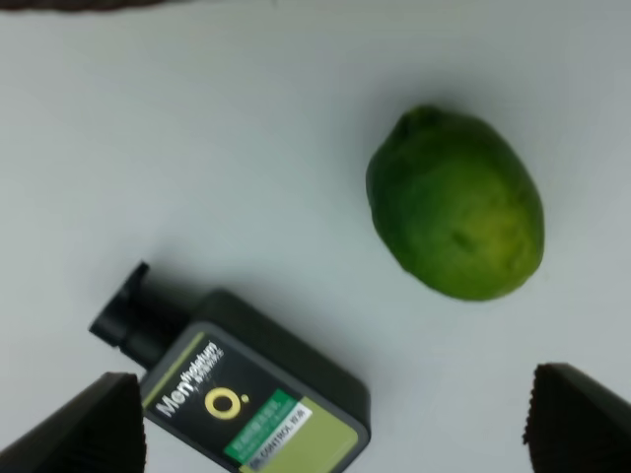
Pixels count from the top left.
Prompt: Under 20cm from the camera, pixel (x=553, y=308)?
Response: Nope

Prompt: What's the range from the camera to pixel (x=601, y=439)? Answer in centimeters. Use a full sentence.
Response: The estimated depth of pixel (x=601, y=439) from the camera is 9.1cm.

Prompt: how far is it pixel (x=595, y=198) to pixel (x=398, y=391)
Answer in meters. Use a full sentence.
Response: From pixel (x=595, y=198) to pixel (x=398, y=391) it is 0.135m.

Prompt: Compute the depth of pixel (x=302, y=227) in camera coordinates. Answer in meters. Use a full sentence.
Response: Along the camera's viewing axis, pixel (x=302, y=227) is 0.293m out.

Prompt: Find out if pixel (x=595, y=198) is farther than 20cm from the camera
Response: Yep

